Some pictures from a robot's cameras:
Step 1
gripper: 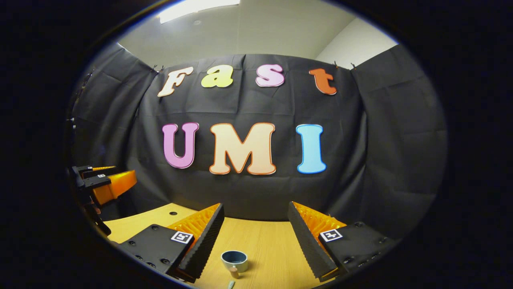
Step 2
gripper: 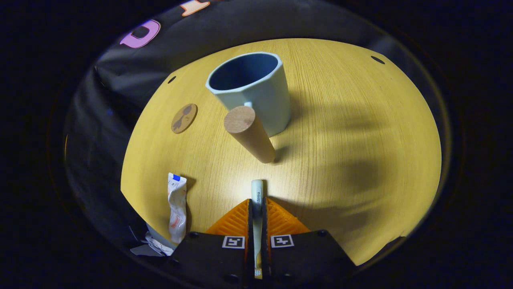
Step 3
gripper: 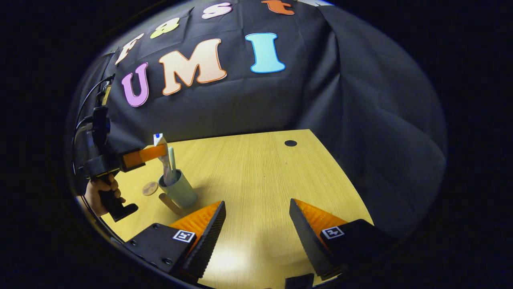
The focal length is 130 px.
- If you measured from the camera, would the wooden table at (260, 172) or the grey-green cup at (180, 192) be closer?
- Going with the grey-green cup.
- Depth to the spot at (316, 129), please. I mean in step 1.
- I'd estimate 70.2 centimeters.
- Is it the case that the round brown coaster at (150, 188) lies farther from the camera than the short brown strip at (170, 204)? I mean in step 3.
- Yes.
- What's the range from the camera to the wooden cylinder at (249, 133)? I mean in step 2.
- I'd say 8.0 centimeters.
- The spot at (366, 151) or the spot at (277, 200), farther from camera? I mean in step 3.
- I think the spot at (366, 151).
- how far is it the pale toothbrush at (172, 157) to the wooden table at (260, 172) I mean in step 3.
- Somewhere around 28.1 centimeters.
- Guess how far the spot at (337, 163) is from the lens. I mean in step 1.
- It's roughly 65.8 centimeters from the lens.
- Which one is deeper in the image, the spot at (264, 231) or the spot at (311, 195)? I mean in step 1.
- I'd go with the spot at (311, 195).
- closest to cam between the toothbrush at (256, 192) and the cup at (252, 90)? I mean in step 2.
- Pretty sure it's the cup.
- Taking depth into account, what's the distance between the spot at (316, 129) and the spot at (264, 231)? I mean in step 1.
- The distance is about 71.3 centimeters.
